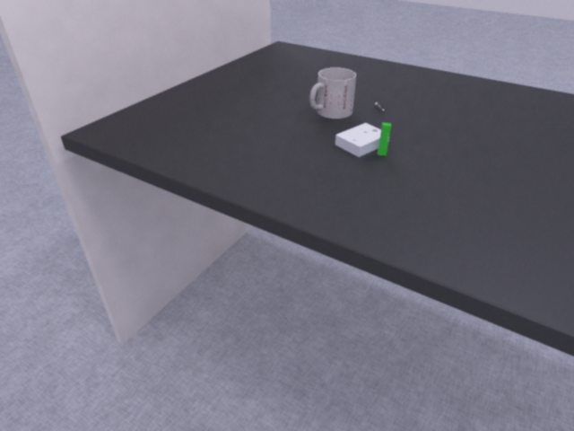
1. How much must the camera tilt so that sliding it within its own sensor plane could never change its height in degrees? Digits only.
53
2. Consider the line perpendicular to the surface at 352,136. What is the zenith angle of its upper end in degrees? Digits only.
0
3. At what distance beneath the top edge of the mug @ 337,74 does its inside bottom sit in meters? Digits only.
0.07
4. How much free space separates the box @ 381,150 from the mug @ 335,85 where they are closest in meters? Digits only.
0.15
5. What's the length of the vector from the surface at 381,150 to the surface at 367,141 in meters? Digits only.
0.03
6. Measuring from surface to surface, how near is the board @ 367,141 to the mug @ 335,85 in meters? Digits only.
0.07
